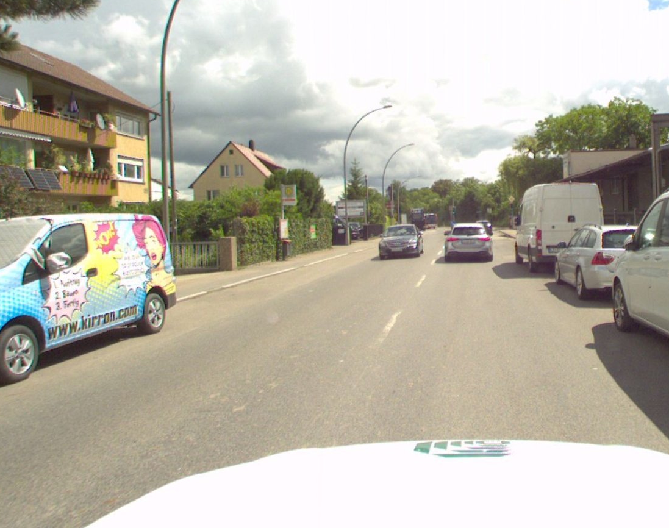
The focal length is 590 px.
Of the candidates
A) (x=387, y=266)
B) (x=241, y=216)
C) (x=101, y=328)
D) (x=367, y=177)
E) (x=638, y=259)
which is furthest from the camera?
(x=367, y=177)

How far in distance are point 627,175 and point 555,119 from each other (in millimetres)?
33251

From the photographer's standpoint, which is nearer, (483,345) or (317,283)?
(483,345)

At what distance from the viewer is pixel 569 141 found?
65762mm

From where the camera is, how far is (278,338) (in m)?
8.37

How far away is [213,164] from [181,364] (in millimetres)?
66009

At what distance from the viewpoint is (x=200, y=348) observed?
8159 mm

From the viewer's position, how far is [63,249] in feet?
26.9

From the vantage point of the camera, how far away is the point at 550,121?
72202mm

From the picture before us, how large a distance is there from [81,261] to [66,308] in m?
0.68

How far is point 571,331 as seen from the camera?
759cm

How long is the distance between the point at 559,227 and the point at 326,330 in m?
9.21

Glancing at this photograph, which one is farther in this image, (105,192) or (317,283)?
(105,192)

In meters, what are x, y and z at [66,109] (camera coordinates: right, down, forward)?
(-13.26, -7.98, 33.36)

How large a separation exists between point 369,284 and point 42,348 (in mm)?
8143

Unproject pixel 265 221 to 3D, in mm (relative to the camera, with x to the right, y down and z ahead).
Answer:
(-2660, -1845, 26336)

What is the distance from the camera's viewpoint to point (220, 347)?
8135 mm

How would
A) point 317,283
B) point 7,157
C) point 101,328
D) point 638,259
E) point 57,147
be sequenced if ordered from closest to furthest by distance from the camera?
point 638,259 → point 101,328 → point 317,283 → point 7,157 → point 57,147

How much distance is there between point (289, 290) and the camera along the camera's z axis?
48.3 ft

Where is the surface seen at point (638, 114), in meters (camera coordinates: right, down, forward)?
(33.77, -16.32, 59.58)

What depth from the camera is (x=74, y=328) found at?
8.15 metres

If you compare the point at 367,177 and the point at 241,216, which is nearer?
the point at 241,216

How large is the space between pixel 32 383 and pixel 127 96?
37.7 m
